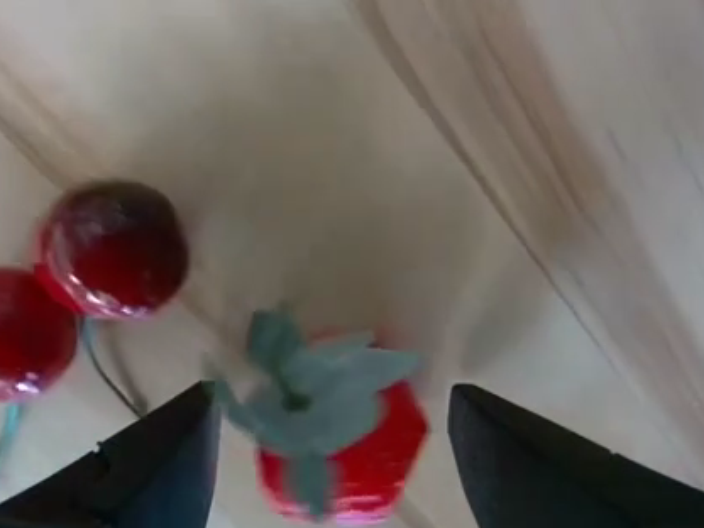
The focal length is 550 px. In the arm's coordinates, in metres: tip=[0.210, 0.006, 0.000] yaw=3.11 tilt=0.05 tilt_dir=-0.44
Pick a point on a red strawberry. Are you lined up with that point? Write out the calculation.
Red strawberry: at (344, 430)
Going straight down, the gripper lands at: (338, 405)
Error right in the picture ≈ 0.001 m
Error up in the picture ≈ -0.003 m
Picture right, in the arm's axes = (cos(yaw), sin(yaw)) = (cos(3.11), sin(3.11)) = (-1.000, 0.032)
Picture up, in the arm's axes = (-sin(yaw), cos(yaw)) = (-0.032, -1.000)
Move = error right × picture right + error up × picture up = 0.001 × (-1.000, 0.032) + (-0.003) × (-0.032, -1.000) = (-0.001, 0.003) m
Target = tip + move = (0.210, 0.006) + (-0.001, 0.003) = (0.209, 0.009) m
Length of the move = √((-0.001)² + 0.003²) = 0.003 m
Lined up (within 0.02 m)? 0.003 < 0.02, so yes
